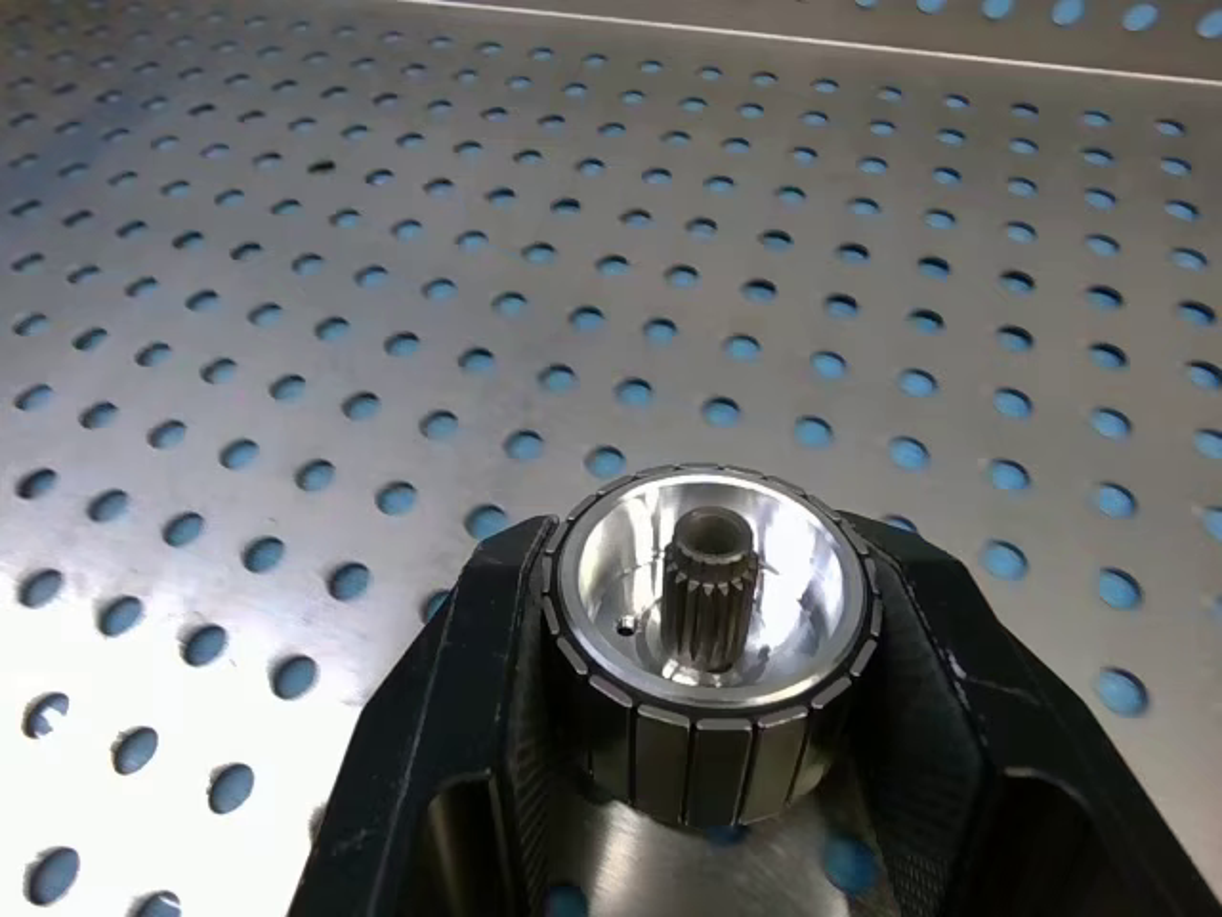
How far away from the viewer does the metal roller at pixel 707,640 sit (cm)? A rough figure will do. Spell it out.
eight centimetres
is the metal roller at pixel 707,640 thinner than 7 centimetres across
yep
